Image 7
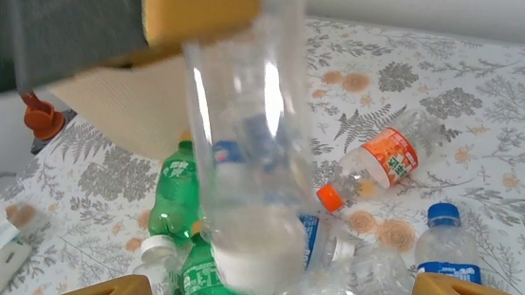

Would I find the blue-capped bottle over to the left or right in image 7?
right

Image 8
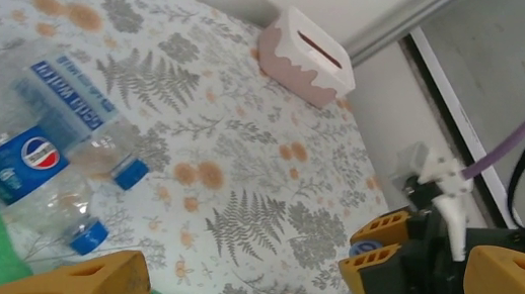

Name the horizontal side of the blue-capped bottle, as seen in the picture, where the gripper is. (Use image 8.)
right

